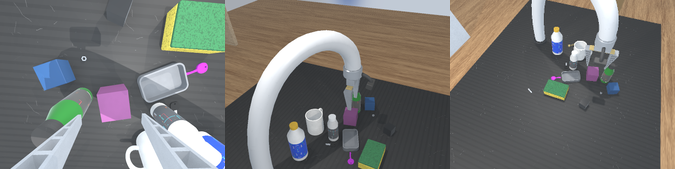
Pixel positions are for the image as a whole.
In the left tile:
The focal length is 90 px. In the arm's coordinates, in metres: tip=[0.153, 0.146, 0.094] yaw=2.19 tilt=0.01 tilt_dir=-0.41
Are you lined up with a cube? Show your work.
Cube: pixel (114, 102)
Going straight down, the gripper lands at: (111, 103)
Offset right in the picture ≈ 0.004 m
Offset up in the picture ≈ 0.001 m
Picture right, in the arm's axes = (cos(yaw), sin(yaw)) = (cos(2.19), sin(2.19)) = (-0.580, 0.814)
Picture up, in the arm's axes = (-sin(yaw), cos(yaw)) = (-0.814, -0.580)
Move = offset right * picture right + offset up * picture up = 0.004 * (-0.580, 0.814) + 0.001 * (-0.814, -0.580) = (-0.003, 0.003) m
New position = tip + move = (0.153, 0.146) + (-0.003, 0.003) = (0.150, 0.149) m
Length of the move = sqrt((-0.003)^2 + 0.003^2) = 0.004 m
Lined up (within 0.02 m)? 0.004 < 0.02, so yes
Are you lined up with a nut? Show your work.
Nut: pixel (82, 59)
Going straight down, the gripper lands at: (111, 103)
Offset right in the picture ≈ -0.063 m
Offset up in the picture ≈ 0.083 m
Picture right, in the arm's axes = (cos(yaw), sin(yaw)) = (cos(2.19), sin(2.19)) = (-0.580, 0.814)
Picture up, in the arm's axes = (-sin(yaw), cos(yaw)) = (-0.814, -0.580)
Move = offset right * picture right + offset up * picture up = -0.063 * (-0.580, 0.814) + 0.083 * (-0.814, -0.580) = (-0.031, -0.099) m
New position = tip + move = (0.153, 0.146) + (-0.031, -0.099) = (0.122, 0.047) m
Length of the move = sqrt((-0.031)^2 + (-0.099)^2) = 0.104 m
Lined up (within 0.02 m)? 0.104 >= 0.02, so no
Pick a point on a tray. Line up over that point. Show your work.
Tray: pixel (163, 82)
Going straight down, the gripper lands at: (111, 103)
Offset right in the picture ≈ 0.123 m
Offset up in the picture ≈ 0.028 m
Picture right, in the arm's axes = (cos(yaw), sin(yaw)) = (cos(2.19), sin(2.19)) = (-0.580, 0.814)
Picture up, in the arm's axes = (-sin(yaw), cos(yaw)) = (-0.814, -0.580)
Move = offset right * picture right + offset up * picture up = 0.123 * (-0.580, 0.814) + 0.028 * (-0.814, -0.580) = (-0.094, 0.084) m
New position = tip + move = (0.153, 0.146) + (-0.094, 0.084) = (0.059, 0.230) m
Length of the move = sqrt((-0.094)^2 + 0.084^2) = 0.126 m
Lined up before the move (within 0.02 m)? 0.126 >= 0.02, so no
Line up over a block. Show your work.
Block: pixel (118, 11)
Going straight down, the gripper lands at: (111, 103)
Offset right in the picture ≈ 0.014 m
Offset up in the picture ≈ 0.159 m
Picture right, in the arm's axes = (cos(yaw), sin(yaw)) = (cos(2.19), sin(2.19)) = (-0.580, 0.814)
Picture up, in the arm's axes = (-sin(yaw), cos(yaw)) = (-0.814, -0.580)
Move = offset right * picture right + offset up * picture up = 0.014 * (-0.580, 0.814) + 0.159 * (-0.814, -0.580) = (-0.138, -0.081) m
New position = tip + move = (0.153, 0.146) + (-0.138, -0.081) = (0.015, 0.065) m
Length of the move = sqrt((-0.138)^2 + (-0.081)^2) = 0.160 m
Lined up before the move (within 0.02 m)? 0.160 >= 0.02, so no
